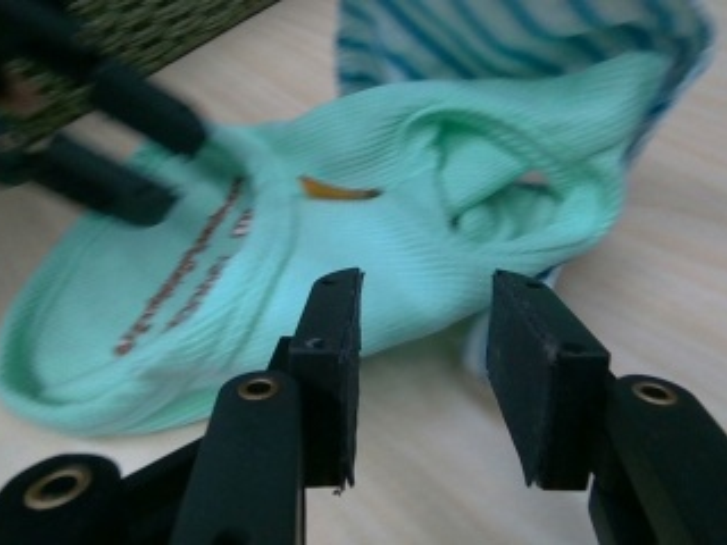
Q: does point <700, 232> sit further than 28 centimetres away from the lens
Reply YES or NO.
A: NO
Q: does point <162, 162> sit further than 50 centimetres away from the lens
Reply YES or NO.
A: NO
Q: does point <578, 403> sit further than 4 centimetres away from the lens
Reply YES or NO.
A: YES
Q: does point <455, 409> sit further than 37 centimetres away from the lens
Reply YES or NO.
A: NO
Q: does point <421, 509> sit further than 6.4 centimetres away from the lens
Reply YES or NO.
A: YES
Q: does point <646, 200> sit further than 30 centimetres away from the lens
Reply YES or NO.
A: NO
